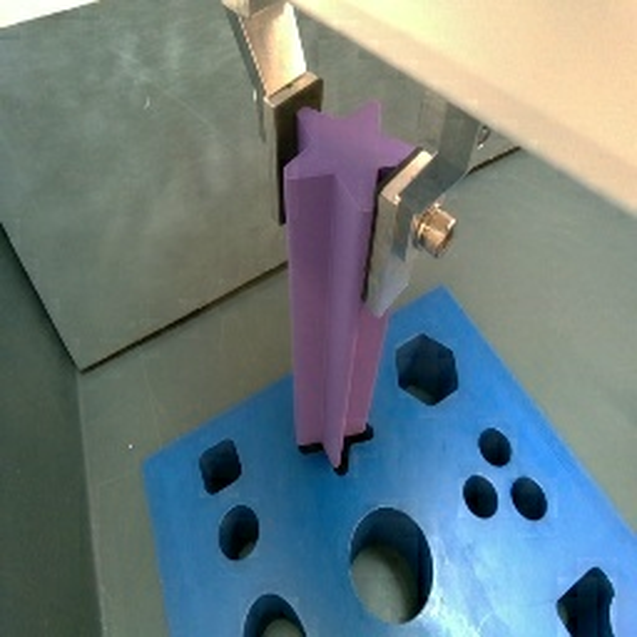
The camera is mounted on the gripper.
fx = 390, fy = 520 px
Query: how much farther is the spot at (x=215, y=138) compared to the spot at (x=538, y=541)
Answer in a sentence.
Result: The spot at (x=215, y=138) is farther from the camera than the spot at (x=538, y=541) by 0.144 metres.
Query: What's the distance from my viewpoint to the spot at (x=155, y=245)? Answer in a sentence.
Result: The spot at (x=155, y=245) has a depth from the camera of 0.341 metres.
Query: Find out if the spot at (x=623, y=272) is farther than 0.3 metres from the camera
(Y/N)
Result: Y
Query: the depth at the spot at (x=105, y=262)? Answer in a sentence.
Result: The photo places the spot at (x=105, y=262) at a depth of 0.330 metres.
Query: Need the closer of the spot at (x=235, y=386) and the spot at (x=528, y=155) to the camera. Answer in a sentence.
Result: The spot at (x=235, y=386) and the spot at (x=528, y=155) differ in depth, and the closer of them is the spot at (x=235, y=386).
